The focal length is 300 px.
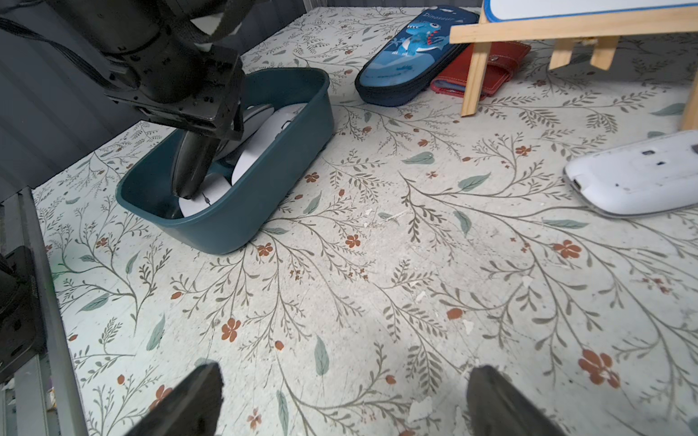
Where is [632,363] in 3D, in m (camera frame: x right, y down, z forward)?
(0.159, 0.076, 0.174)

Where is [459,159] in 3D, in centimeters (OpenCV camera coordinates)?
(11.2, -5.6, 30.9)

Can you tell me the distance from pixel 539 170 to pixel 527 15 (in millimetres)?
127

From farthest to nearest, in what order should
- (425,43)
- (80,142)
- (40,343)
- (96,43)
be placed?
(80,142) → (425,43) → (40,343) → (96,43)

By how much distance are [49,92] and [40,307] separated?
1.268 ft

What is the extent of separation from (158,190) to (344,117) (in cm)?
24.5

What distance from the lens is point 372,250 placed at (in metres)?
0.267

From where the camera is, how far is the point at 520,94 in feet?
1.139

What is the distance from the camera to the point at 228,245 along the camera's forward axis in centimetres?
29.1

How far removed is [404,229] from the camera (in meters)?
0.272

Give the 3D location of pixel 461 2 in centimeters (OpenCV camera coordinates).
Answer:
(21.0, -37.6, 55.9)

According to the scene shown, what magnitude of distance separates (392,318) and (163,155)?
31.4cm

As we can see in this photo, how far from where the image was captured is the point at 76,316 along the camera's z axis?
1.009ft

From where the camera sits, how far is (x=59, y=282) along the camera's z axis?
34.8cm

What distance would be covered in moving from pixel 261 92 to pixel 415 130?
0.742 ft

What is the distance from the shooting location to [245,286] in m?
0.278

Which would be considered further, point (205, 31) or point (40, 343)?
point (40, 343)

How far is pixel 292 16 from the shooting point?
793 millimetres

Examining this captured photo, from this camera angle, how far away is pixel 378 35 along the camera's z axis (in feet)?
1.862

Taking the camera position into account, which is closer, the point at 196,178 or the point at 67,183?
the point at 196,178

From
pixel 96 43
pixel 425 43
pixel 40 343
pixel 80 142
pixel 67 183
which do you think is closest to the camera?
pixel 96 43

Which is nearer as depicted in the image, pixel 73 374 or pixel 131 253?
pixel 73 374

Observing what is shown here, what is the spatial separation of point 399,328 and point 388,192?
12.9 centimetres
